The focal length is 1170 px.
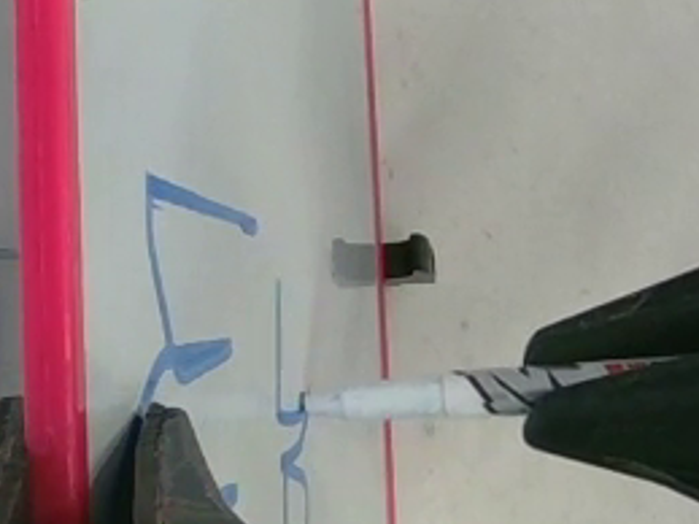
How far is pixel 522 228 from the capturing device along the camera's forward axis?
1.602ft

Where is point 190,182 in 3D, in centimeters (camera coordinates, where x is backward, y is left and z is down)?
(-18.0, 2.5, -1.2)

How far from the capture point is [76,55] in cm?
12.8

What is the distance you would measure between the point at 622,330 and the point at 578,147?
0.284 metres

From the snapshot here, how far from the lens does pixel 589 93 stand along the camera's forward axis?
521 millimetres

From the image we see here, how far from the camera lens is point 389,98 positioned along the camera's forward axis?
45.4 cm

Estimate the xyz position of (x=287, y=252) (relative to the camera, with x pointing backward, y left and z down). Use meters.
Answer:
(-0.258, 0.014, -0.002)

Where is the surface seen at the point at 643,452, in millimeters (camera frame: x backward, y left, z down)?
(-239, -55, 37)

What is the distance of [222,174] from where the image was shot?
20.0 cm

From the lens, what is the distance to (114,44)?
0.146 metres

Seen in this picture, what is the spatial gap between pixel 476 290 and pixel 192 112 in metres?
0.298

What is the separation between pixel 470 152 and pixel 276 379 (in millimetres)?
258

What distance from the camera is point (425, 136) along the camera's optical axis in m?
0.462

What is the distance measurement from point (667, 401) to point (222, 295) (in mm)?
88

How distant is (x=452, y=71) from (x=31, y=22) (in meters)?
0.361

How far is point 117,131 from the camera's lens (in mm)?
143

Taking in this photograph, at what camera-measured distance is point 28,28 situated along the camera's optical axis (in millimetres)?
124

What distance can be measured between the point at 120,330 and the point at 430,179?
1.089 ft
